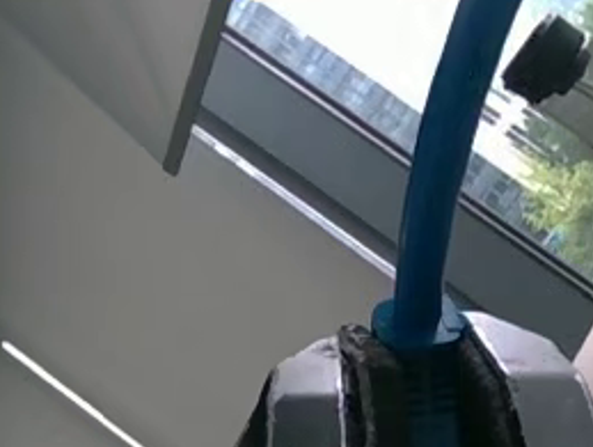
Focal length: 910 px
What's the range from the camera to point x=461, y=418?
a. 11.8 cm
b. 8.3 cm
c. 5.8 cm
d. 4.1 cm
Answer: b
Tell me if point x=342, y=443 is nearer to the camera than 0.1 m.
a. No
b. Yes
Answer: b
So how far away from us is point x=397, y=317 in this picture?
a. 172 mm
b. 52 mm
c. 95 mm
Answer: c
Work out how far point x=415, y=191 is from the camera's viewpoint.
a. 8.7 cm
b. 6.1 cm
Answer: a
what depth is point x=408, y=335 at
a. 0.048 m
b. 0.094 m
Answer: b
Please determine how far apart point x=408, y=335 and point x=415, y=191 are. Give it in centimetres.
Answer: 1.6 cm
